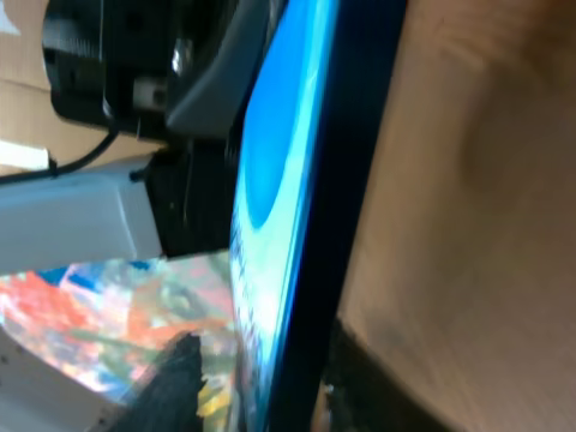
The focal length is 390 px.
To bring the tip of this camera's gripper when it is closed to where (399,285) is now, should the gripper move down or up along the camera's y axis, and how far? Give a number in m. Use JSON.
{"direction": "down", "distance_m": 0.022}

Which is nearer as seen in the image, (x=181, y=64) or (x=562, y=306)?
(x=181, y=64)

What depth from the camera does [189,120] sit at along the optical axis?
0.11 m

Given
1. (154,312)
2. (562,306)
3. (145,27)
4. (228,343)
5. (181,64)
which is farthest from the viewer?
(228,343)

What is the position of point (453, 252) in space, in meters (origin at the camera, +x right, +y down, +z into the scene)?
(0.111, 0.025, 0.276)

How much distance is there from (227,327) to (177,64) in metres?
1.01

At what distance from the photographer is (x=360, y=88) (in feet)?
0.14

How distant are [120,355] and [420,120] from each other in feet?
3.47

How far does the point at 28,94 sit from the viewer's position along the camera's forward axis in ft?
2.21

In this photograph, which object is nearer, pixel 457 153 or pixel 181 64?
pixel 181 64

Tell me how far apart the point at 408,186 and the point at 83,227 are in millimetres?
261

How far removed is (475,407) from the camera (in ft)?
0.75

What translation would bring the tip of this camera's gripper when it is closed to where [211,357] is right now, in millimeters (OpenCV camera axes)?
(-210, 370, 1006)

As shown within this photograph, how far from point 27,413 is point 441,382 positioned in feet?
1.02

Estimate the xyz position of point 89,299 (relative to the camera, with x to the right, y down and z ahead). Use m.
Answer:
(-0.513, 0.216, 0.959)

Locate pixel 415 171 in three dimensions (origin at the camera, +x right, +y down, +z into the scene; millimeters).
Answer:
(108, -38, 344)

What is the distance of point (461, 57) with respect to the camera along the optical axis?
12.52 inches

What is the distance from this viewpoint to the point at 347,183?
44mm

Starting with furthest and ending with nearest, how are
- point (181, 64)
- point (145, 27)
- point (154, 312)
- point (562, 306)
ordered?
point (154, 312) → point (562, 306) → point (145, 27) → point (181, 64)

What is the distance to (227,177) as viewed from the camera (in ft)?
0.69

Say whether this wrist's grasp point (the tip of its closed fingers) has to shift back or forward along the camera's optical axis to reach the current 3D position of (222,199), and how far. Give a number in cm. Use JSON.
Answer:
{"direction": "forward", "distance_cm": 11.8}

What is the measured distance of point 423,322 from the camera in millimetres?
288

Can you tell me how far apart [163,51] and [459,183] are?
22.9 centimetres

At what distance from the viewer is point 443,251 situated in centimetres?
28.5

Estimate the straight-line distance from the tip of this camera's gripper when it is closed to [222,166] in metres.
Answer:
0.13

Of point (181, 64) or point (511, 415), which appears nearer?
point (181, 64)
